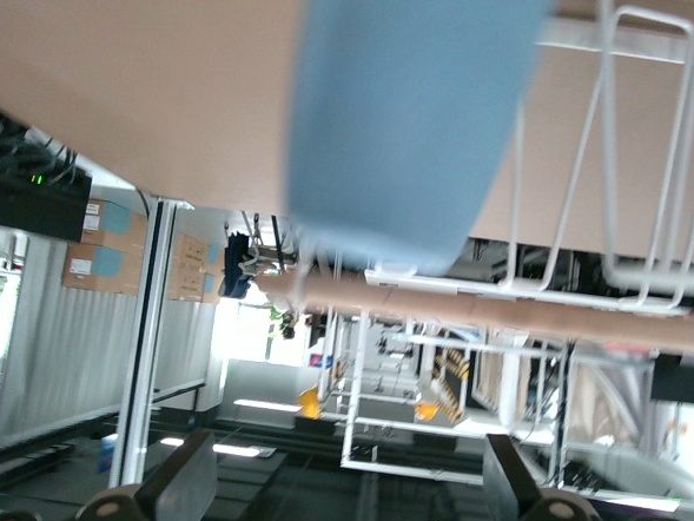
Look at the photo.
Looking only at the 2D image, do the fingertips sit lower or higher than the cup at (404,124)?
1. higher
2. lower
2

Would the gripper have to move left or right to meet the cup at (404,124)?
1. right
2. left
1

